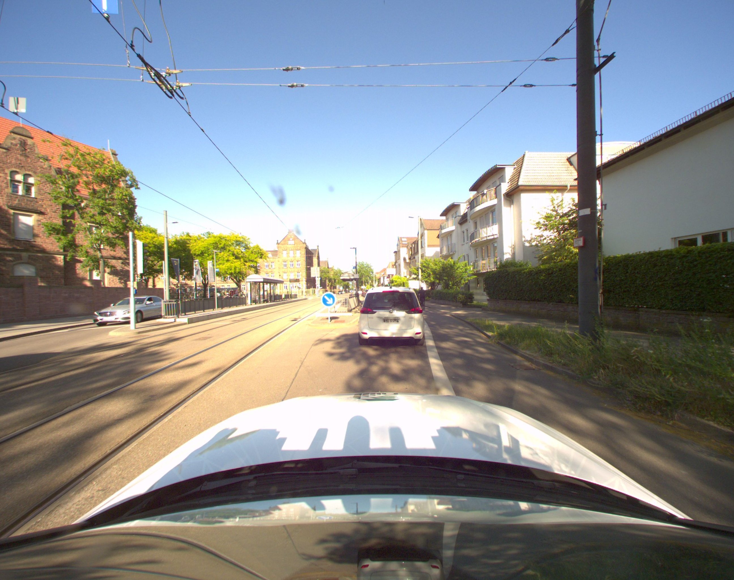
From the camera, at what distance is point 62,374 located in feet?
18.3

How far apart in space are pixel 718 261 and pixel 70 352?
16.3m

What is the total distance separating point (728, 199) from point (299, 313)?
20.7m

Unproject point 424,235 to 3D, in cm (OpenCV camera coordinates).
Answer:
(905, -895, 4722)

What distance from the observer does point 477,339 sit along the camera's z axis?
27.3 feet

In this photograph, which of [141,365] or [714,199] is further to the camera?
[714,199]

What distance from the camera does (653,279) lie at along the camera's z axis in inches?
280

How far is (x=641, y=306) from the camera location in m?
7.64

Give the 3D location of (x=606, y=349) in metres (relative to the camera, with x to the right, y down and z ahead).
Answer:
(3.71, 0.95, 4.34)

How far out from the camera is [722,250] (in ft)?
19.5

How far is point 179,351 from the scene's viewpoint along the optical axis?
7.38 meters

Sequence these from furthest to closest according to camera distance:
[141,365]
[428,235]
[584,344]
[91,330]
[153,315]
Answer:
1. [428,235]
2. [153,315]
3. [91,330]
4. [141,365]
5. [584,344]

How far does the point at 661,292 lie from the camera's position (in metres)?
7.05

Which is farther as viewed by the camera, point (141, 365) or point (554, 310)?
point (554, 310)

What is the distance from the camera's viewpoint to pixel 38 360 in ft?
22.8

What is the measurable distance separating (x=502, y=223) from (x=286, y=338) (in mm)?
19870

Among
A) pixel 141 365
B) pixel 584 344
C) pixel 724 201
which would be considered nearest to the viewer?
pixel 584 344

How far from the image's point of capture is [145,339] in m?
9.76

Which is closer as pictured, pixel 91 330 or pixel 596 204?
pixel 596 204

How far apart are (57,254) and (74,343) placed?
2989 centimetres

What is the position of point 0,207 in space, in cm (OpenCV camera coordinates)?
(-3402, -728, 2513)

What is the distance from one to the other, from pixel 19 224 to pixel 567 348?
43.5m

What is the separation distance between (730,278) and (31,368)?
15.2 meters
